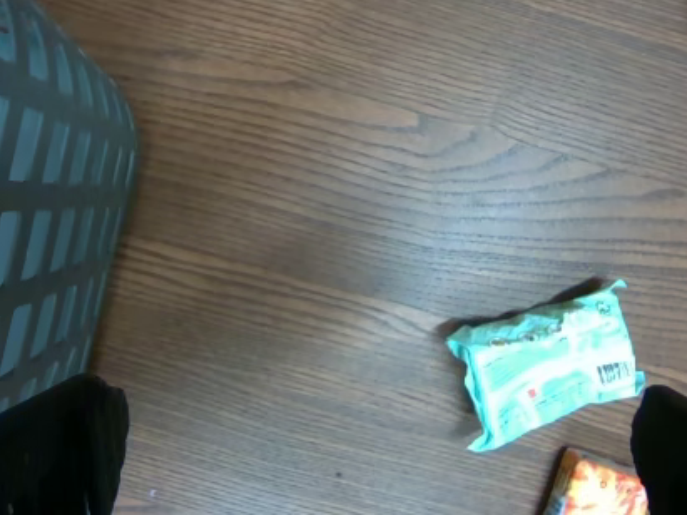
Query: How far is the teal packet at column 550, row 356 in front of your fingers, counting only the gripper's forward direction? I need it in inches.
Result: 7.5 in
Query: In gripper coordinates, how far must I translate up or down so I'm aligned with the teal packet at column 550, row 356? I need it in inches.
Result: down by 6.0 in
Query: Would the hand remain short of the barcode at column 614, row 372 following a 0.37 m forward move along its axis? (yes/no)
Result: no
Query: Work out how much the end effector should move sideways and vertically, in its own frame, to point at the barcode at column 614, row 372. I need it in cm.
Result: right by 15.1 cm, then down by 16.8 cm
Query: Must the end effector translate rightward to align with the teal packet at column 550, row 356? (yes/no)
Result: yes
